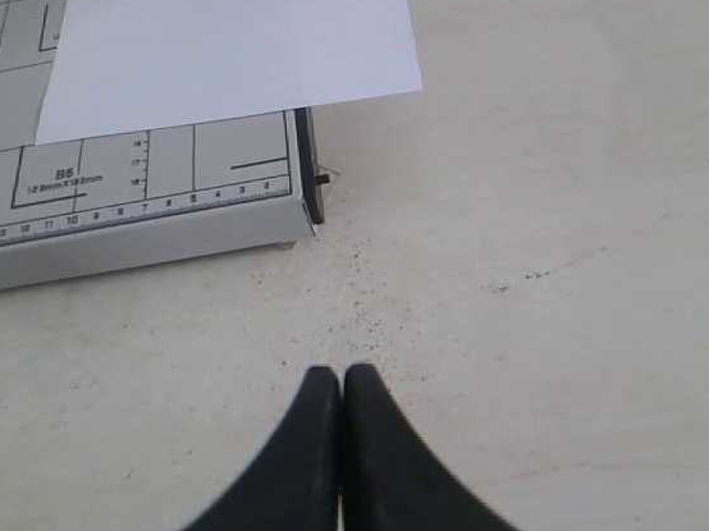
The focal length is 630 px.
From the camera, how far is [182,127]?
264 millimetres

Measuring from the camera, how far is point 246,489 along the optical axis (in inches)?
3.03

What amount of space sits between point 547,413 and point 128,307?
0.570 feet

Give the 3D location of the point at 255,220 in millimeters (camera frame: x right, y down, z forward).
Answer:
(-40, -18, 250)

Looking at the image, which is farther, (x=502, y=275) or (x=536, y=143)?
(x=536, y=143)

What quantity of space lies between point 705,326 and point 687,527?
0.07 m

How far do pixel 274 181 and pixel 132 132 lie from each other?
71 millimetres

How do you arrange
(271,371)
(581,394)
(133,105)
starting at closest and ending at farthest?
(581,394) → (271,371) → (133,105)

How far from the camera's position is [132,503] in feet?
0.77

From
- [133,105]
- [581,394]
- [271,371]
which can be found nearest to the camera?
[581,394]

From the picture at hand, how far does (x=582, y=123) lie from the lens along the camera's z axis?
0.28 meters

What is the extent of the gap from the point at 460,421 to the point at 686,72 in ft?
0.61

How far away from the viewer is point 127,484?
0.780 ft

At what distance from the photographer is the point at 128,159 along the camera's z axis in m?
0.26

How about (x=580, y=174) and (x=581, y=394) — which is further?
(x=580, y=174)

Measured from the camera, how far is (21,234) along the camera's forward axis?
0.25 meters

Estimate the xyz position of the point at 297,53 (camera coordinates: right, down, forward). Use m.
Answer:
(-0.025, -0.094, 0.276)

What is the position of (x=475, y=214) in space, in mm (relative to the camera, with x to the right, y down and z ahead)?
(51, -22, 267)

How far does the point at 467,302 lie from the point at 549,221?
4.9cm

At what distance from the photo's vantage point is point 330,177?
0.937ft

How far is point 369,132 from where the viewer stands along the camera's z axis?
29.4 cm

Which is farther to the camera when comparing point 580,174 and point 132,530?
point 580,174

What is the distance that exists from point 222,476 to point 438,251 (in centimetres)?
12.1
